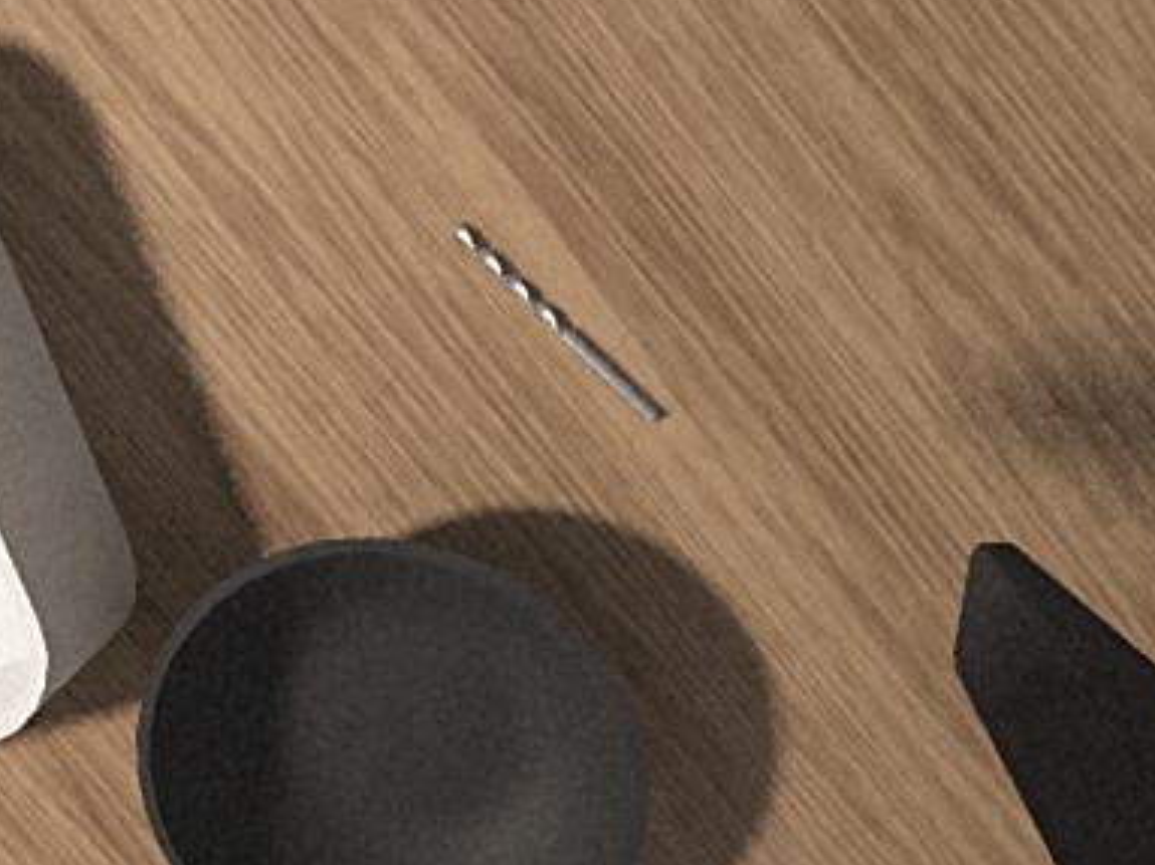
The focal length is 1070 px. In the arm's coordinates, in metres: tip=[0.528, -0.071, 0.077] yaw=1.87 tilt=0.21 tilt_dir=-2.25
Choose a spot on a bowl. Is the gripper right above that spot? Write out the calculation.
Bowl: pixel (390, 742)
Going straight down, the gripper lands at: (543, 339)
Offset right in the picture ≈ -0.036 m
Offset up in the picture ≈ -0.096 m
Picture right, in the arm's axes = (cos(yaw), sin(yaw)) = (cos(1.87), sin(1.87)) = (-0.295, 0.956)
Picture up, in the arm's axes = (-sin(yaw), cos(yaw)) = (-0.956, -0.295)
Move = offset right × picture right + offset up × picture up = -0.036 × (-0.295, 0.956) + (-0.096) × (-0.956, -0.295) = (0.102, -0.006) m
Target = tip + move = (0.528, -0.071) + (0.102, -0.006) = (0.630, -0.077) m
Distance to move = √(0.102² + (-0.006)²) = 0.102 m
Lined up (within 0.02 m)? 0.102 ≥ 0.02, so no
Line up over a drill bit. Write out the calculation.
Drill bit: pixel (562, 330)
Going straight down, the gripper lands at: (543, 339)
Offset right in the picture ≈ 0.004 m
Offset up in the picture ≈ 0.003 m
Picture right, in the arm's axes = (cos(yaw), sin(yaw)) = (cos(1.87), sin(1.87)) = (-0.295, 0.956)
Picture up, in the arm's axes = (-sin(yaw), cos(yaw)) = (-0.956, -0.295)
Move = offset right × picture right + offset up × picture up = 0.004 × (-0.295, 0.956) + 0.003 × (-0.956, -0.295) = (-0.004, 0.003) m
Target = tip + move = (0.528, -0.071) + (-0.004, 0.003) = (0.524, -0.068) m
Distance to move = √((-0.004)² + 0.003²) = 0.005 m
Already lined up (within 0.02 m)? 0.005 < 0.02, so yes
